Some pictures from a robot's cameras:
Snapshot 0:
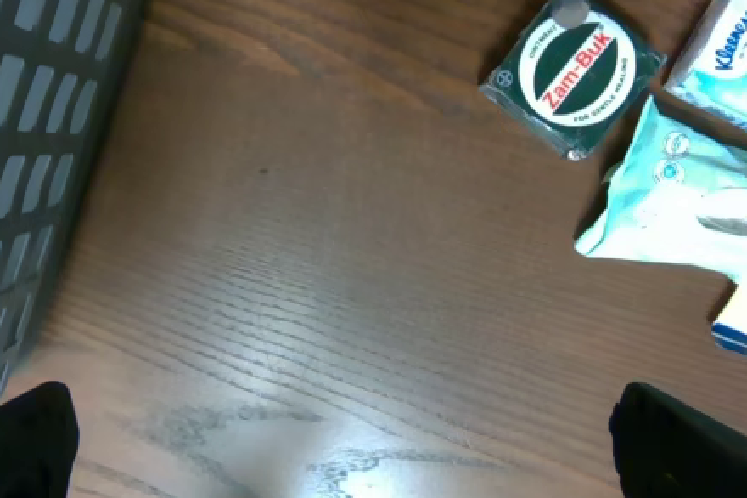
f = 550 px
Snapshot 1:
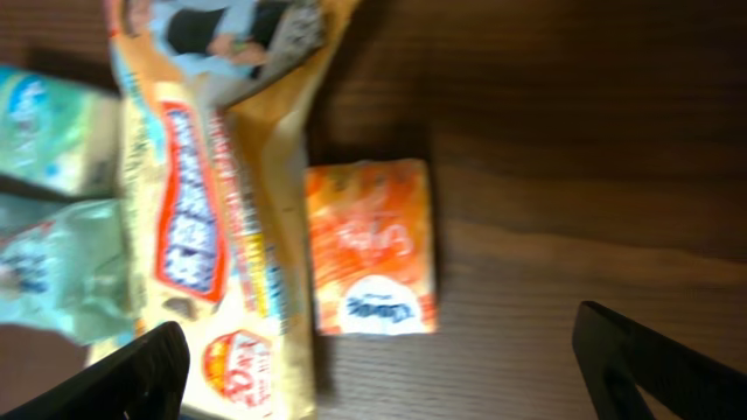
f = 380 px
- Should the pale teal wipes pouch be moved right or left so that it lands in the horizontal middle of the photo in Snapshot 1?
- right
